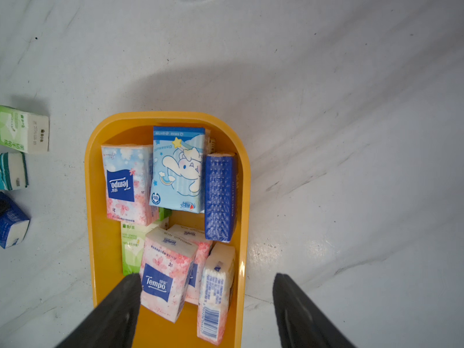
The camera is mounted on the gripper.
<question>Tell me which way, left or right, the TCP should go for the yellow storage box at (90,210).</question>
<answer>left</answer>
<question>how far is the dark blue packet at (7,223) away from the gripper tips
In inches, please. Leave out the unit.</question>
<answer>14.7</answer>
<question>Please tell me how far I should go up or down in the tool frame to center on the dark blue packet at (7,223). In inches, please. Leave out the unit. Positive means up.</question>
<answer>-4.3</answer>
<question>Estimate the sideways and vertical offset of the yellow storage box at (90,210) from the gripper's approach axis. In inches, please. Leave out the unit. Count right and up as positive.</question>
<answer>-4.8, -1.3</answer>
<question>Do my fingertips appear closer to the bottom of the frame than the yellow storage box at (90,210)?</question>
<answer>yes</answer>
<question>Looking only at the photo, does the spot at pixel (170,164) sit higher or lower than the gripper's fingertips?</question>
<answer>higher</answer>
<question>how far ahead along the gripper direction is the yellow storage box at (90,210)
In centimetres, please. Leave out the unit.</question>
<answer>10.1</answer>
